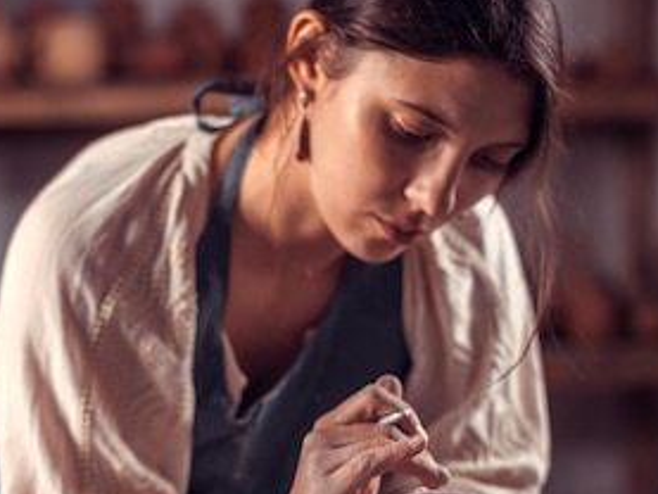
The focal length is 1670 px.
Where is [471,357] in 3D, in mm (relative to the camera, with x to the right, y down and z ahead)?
(137, 106, 1611)

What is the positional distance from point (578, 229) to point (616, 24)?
47cm

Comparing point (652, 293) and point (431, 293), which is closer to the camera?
point (431, 293)

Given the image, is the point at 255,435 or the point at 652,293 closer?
the point at 255,435

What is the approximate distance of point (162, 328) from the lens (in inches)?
58.9

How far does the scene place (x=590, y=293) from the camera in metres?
3.45

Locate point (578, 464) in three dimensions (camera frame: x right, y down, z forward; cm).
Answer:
(56, 49, 376)

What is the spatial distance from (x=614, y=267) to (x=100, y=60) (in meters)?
1.27

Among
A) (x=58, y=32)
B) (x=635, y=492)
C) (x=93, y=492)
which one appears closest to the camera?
(x=93, y=492)

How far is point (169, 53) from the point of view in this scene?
3.26 metres

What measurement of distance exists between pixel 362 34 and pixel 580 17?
8.01 feet

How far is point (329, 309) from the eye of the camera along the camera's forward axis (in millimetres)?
1602

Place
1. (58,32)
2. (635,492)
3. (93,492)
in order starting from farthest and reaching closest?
(635,492)
(58,32)
(93,492)

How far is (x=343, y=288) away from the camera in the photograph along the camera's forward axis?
5.26 feet

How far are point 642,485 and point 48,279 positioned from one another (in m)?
2.56

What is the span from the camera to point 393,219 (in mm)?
1362

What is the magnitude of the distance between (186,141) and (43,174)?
1.95 meters

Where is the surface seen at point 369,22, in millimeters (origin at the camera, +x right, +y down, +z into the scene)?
(32, -180, 1358)

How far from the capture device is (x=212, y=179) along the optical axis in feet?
5.18

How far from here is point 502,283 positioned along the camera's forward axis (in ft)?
5.39

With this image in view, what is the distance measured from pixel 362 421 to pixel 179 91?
6.77ft

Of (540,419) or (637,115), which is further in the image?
(637,115)

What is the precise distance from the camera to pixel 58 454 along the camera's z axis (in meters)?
1.41
